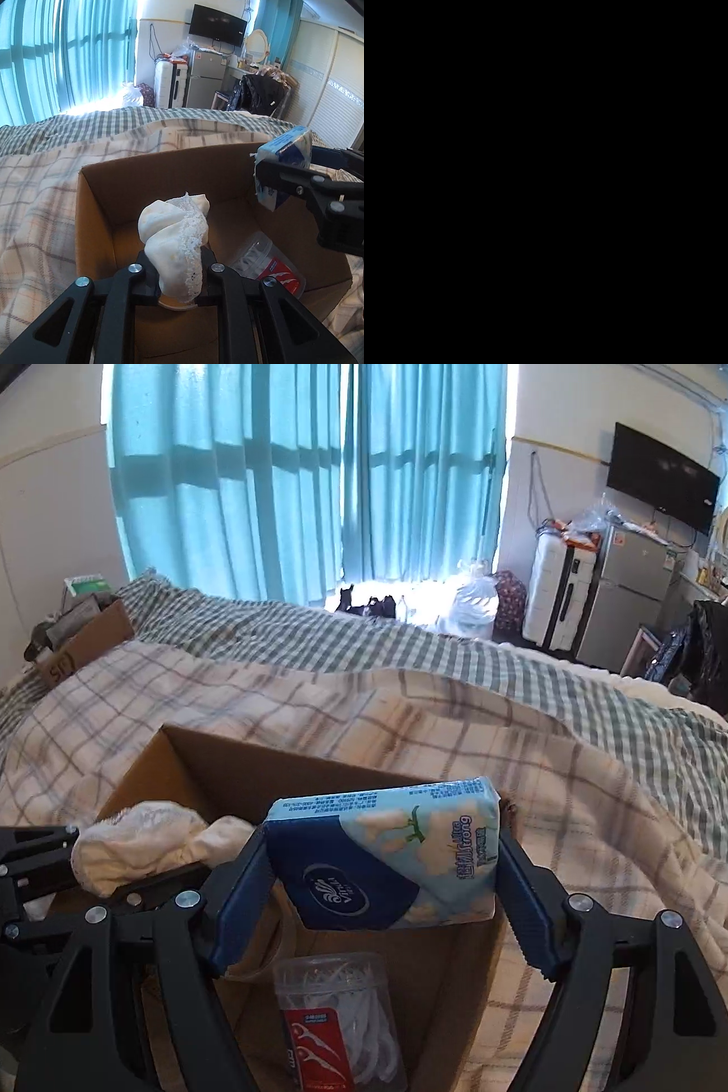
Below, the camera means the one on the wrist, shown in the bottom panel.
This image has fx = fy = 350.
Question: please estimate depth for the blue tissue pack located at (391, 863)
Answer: I'd estimate 3.7 in.

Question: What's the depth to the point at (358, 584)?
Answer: About 86.4 in.

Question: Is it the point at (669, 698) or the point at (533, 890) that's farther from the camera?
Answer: The point at (669, 698) is further away.

